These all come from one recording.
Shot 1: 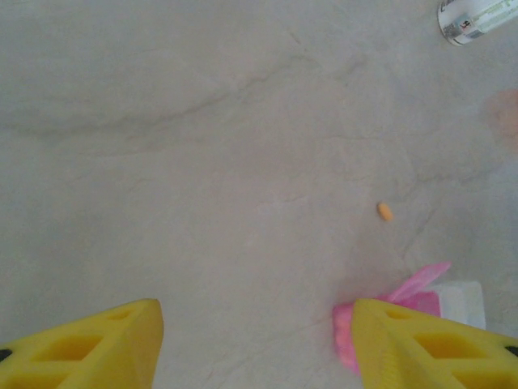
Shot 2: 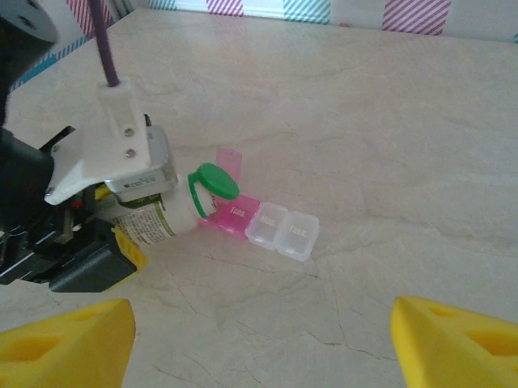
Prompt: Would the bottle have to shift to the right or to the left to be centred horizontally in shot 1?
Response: left

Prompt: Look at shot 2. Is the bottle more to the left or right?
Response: left

